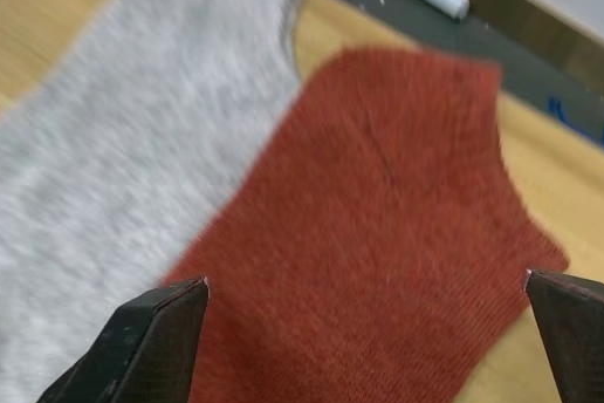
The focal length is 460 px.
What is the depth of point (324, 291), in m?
0.123
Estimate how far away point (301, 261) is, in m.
0.126
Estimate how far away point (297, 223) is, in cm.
13.1
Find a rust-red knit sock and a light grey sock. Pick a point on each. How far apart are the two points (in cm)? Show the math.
Rust-red knit sock: pixel (371, 250), depth ≈ 13.0 cm
Light grey sock: pixel (88, 188), depth ≈ 13.4 cm
Gap in the image plane ≈ 8.5 cm
Depth gap = 13.4 - 13.0 = 0.4 cm
Total distance = √(gap in the image plane² + depth gap²) = √(8.5² + 0.4²) = 8.5 cm
